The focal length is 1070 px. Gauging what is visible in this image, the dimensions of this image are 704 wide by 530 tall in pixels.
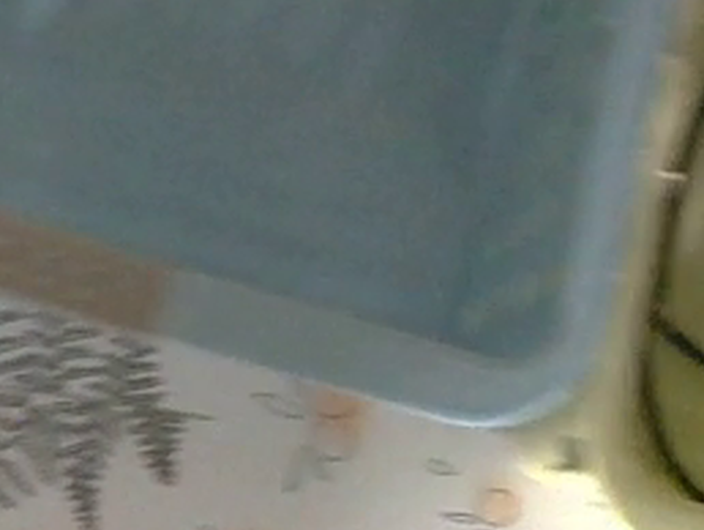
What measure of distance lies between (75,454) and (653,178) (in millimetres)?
136

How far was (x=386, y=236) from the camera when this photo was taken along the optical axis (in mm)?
248

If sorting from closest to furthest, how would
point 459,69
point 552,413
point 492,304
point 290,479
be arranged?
point 552,413 → point 492,304 → point 290,479 → point 459,69

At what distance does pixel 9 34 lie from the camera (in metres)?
0.246

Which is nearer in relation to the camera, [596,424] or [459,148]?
[596,424]

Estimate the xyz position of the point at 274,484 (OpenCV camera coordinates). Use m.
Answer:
(-0.017, 0.048, 0.236)

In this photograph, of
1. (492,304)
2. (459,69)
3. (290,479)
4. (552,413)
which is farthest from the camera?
(459,69)

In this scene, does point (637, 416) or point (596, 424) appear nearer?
point (596, 424)

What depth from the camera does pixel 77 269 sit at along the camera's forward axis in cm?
15.7

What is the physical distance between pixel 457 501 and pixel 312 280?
2.30 inches

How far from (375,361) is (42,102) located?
0.409 feet

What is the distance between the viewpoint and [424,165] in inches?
9.93

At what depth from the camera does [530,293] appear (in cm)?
18.6

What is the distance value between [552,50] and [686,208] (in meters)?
0.055

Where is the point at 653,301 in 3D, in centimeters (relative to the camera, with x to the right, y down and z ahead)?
(7.0, 0.8, 25.1)

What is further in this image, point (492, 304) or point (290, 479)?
point (290, 479)

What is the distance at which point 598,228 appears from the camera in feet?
0.552

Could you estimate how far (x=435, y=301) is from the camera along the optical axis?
0.807 ft

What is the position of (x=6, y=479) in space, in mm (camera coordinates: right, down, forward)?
(-74, 46, 229)

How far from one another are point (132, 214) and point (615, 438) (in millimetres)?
125

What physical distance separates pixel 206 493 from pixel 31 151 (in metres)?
0.087

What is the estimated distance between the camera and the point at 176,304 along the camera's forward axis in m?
0.157

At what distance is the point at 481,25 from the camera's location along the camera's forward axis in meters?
0.261
